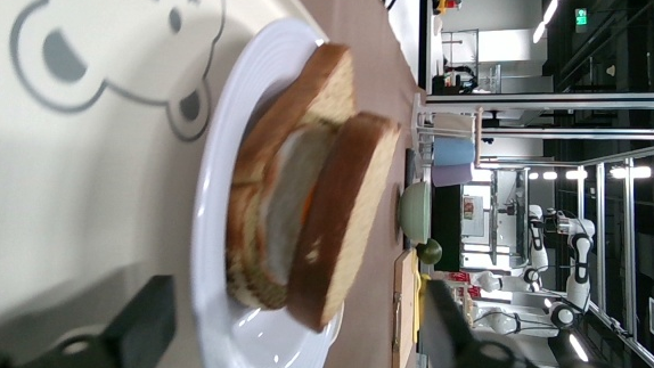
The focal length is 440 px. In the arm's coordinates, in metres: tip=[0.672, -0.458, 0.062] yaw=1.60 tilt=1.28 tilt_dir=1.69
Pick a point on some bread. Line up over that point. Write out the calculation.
Bread: at (352, 178)
Going straight down, the gripper lands at: (221, 297)
Offset right in the image ≈ 0.026 m
Offset up in the image ≈ 0.044 m
Image right, in the arm's axes = (cos(yaw), sin(yaw)) = (cos(1.60), sin(1.60)) = (-0.029, 1.000)
Image up, in the arm's axes = (-sin(yaw), cos(yaw)) = (-1.000, -0.029)
Move = offset right · image right + offset up · image up = 0.026 · (-0.029, 1.000) + 0.044 · (-1.000, -0.029) = (-0.045, 0.025) m
New position = tip + move = (0.672, -0.458) + (-0.045, 0.025) = (0.627, -0.433) m
Distance to move = √((-0.045)² + 0.025²) = 0.051 m
Lined up to begin with (within 0.02 m)? 0.051 ≥ 0.02, so no
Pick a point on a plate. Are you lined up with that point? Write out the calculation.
Plate: at (261, 358)
Going straight down, the gripper lands at: (221, 297)
Offset right in the image ≈ 0.072 m
Offset up in the image ≈ -0.062 m
Image right, in the arm's axes = (cos(yaw), sin(yaw)) = (cos(1.60), sin(1.60)) = (-0.029, 1.000)
Image up, in the arm's axes = (-sin(yaw), cos(yaw)) = (-1.000, -0.029)
Move = offset right · image right + offset up · image up = 0.072 · (-0.029, 1.000) + (-0.062) · (-1.000, -0.029) = (0.060, 0.074) m
New position = tip + move = (0.672, -0.458) + (0.060, 0.074) = (0.732, -0.384) m
Distance to move = √(0.060² + 0.074²) = 0.095 m
Lined up (within 0.02 m)? 0.095 ≥ 0.02, so no
